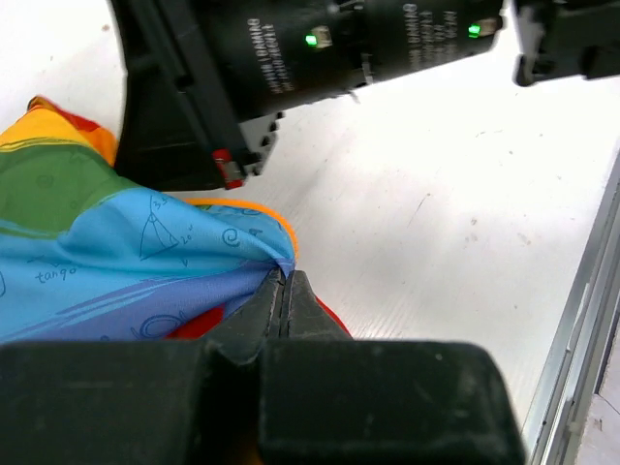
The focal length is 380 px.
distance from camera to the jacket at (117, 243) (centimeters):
15.2
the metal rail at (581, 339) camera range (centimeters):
32.5
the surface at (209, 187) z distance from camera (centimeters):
20.2
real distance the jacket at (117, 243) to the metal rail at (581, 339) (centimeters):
37.0
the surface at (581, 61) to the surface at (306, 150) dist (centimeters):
22.5
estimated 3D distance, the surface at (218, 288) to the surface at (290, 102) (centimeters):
8.5
